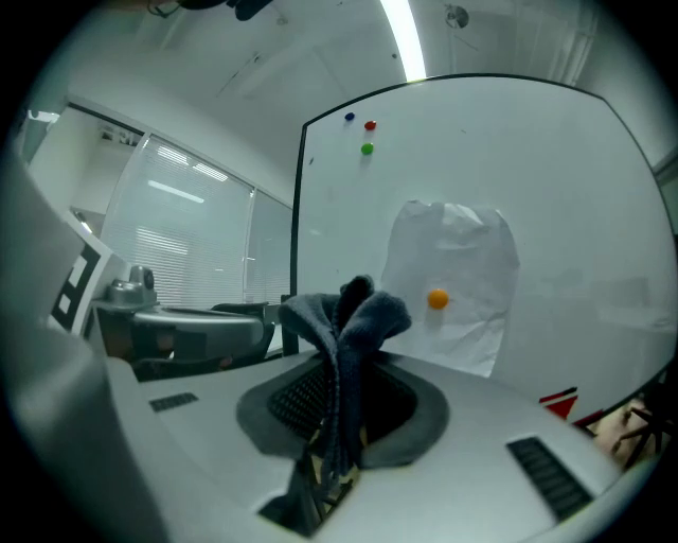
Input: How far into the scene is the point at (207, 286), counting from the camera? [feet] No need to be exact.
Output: 4 feet
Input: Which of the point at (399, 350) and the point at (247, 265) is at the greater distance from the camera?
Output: the point at (247, 265)
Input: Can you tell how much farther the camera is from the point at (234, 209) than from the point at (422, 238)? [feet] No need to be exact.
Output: 4 feet
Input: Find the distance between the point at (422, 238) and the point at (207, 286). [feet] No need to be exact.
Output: 5 feet
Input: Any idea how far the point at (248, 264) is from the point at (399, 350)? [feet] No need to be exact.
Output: 6 feet
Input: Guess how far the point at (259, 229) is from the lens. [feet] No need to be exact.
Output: 6 feet
